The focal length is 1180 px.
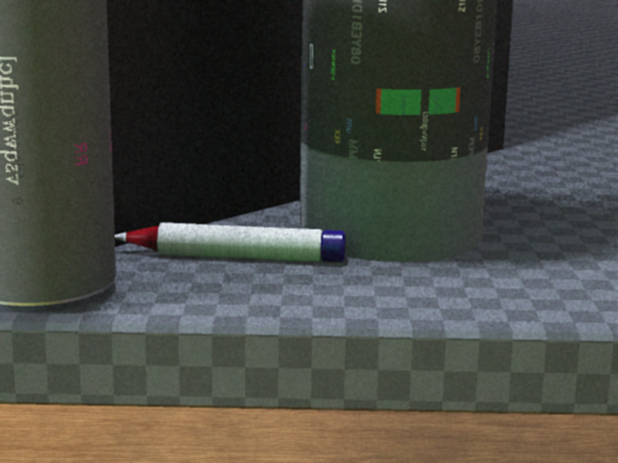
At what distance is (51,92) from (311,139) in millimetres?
121

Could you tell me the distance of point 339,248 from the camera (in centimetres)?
44.9

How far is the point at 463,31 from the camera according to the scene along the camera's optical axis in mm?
438

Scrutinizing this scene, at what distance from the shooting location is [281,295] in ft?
1.379

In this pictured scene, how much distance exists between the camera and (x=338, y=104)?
448mm

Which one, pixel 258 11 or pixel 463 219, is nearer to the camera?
pixel 463 219

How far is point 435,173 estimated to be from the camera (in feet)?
1.476

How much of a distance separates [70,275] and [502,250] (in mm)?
176

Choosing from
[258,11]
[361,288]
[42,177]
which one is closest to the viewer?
[42,177]

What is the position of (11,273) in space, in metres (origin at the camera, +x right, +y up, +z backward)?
(-0.099, -0.014, -0.392)

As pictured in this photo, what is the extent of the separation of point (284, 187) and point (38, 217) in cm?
16.4

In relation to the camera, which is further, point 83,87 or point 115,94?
point 115,94

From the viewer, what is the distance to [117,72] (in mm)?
452

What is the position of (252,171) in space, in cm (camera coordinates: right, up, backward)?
(-2.5, 2.6, -51.5)

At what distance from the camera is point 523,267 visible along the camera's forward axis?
45.4 cm

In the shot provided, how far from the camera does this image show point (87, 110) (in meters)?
0.387

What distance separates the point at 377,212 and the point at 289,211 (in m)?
0.078
